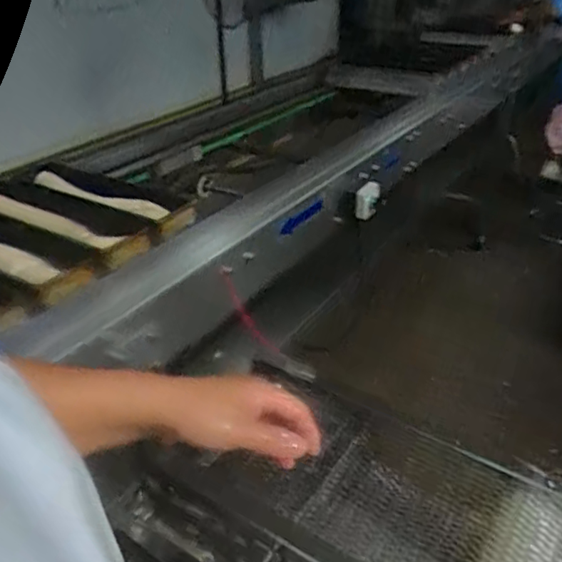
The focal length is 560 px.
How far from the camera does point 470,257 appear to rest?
8.776 ft

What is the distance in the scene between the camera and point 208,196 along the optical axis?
1.444 m

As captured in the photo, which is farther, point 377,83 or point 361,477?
point 377,83

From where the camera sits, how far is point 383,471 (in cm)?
63.3

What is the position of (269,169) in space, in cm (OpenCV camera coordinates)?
(-3.4, -32.1, 160.7)

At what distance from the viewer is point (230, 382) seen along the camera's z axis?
17.96 inches

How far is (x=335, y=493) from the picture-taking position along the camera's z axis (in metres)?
0.636

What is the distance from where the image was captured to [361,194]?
124.1 cm

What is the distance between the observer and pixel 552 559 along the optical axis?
538 mm

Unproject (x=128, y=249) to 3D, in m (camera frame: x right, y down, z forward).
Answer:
(-0.230, -0.047, 0.843)

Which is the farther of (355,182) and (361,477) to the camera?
(355,182)

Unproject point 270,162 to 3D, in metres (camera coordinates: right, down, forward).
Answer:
(-0.030, -0.340, 1.608)

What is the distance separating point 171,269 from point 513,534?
1008 millimetres

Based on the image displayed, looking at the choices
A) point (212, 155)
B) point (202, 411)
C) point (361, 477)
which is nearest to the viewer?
point (202, 411)

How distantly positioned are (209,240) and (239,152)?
1.398 feet

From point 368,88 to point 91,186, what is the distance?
1363mm

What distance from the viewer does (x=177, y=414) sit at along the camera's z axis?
441mm

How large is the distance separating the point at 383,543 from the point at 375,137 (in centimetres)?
171.0

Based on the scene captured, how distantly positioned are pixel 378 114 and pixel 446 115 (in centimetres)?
32.3

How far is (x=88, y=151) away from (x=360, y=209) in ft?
5.501

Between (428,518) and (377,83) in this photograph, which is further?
(377,83)

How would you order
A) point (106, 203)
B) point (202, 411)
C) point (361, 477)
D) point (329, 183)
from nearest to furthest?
1. point (202, 411)
2. point (361, 477)
3. point (106, 203)
4. point (329, 183)

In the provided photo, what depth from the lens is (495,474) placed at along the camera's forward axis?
0.585 m
